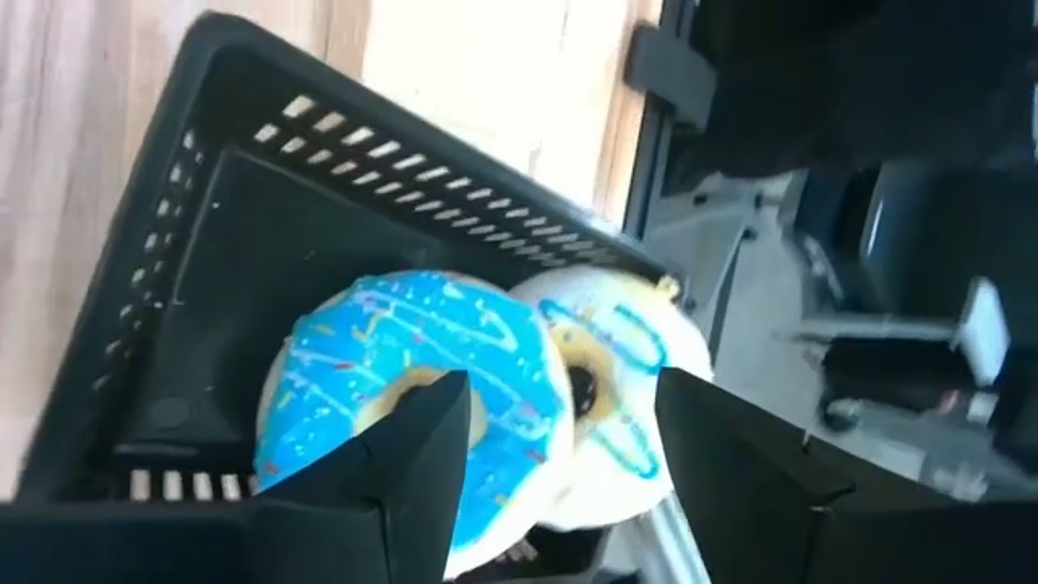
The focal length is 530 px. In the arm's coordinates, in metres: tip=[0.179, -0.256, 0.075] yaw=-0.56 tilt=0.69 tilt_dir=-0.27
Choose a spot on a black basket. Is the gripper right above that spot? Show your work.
Black basket: pixel (195, 292)
Going straight down, the gripper lands at: (471, 351)
Offset right in the image ≈ -0.056 m
Offset up in the image ≈ 0.016 m
Image right, in the arm's axes = (cos(yaw), sin(yaw)) = (cos(-0.56), sin(-0.56)) = (0.847, -0.531)
Image up, in the arm's axes = (-sin(yaw), cos(yaw)) = (0.531, 0.847)
Move = offset right × image right + offset up × image up = -0.056 × (0.847, -0.531) + 0.016 × (0.531, 0.847) = (-0.039, 0.043) m
New position = tip + move = (0.179, -0.256) + (-0.039, 0.043) = (0.140, -0.213) m
Length of the move = √((-0.039)² + 0.043²) = 0.058 m
Lined up (within 0.02 m)? 0.058 ≥ 0.02, so no
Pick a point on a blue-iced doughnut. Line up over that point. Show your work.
Blue-iced doughnut: pixel (411, 375)
Going straight down, the gripper lands at: (471, 351)
Offset right in the image ≈ -0.014 m
Offset up in the image ≈ -0.005 m
Image right, in the arm's axes = (cos(yaw), sin(yaw)) = (cos(-0.56), sin(-0.56)) = (0.847, -0.531)
Image up, in the arm's axes = (-sin(yaw), cos(yaw)) = (0.531, 0.847)
Move = offset right × image right + offset up × image up = -0.014 × (0.847, -0.531) + (-0.005) × (0.531, 0.847) = (-0.015, 0.003) m
New position = tip + move = (0.179, -0.256) + (-0.015, 0.003) = (0.164, -0.253) m
Length of the move = √((-0.015)² + 0.003²) = 0.015 m
Already lined up (within 0.02 m)? 0.015 < 0.02, so yes
